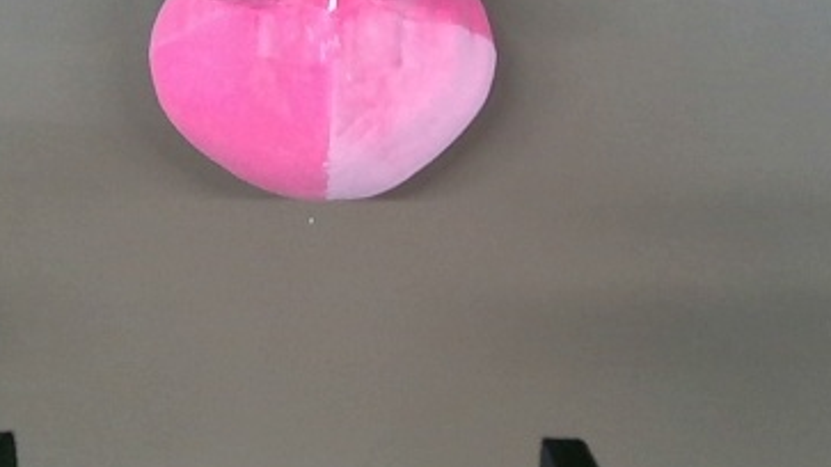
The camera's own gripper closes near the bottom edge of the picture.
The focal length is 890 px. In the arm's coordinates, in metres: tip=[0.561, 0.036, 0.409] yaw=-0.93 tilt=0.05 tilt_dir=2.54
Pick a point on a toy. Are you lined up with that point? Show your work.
Toy: pixel (323, 44)
Where the gripper would land: (349, 174)
Offset right in the picture ≈ -0.011 m
Offset up in the picture ≈ 0.069 m
Picture right, in the arm's axes = (cos(yaw), sin(yaw)) = (cos(-0.93), sin(-0.93)) = (0.598, -0.802)
Picture up, in the arm's axes = (-sin(yaw), cos(yaw)) = (0.802, 0.598)
Move = offset right * picture right + offset up * picture up = -0.011 * (0.598, -0.802) + 0.069 * (0.802, 0.598) = (0.049, 0.050) m
Target = tip + move = (0.561, 0.036) + (0.049, 0.050) = (0.610, 0.086) m
Length of the move = sqrt(0.049^2 + 0.050^2) = 0.070 m
Lined up (within 0.02 m)? 0.070 >= 0.02, so no
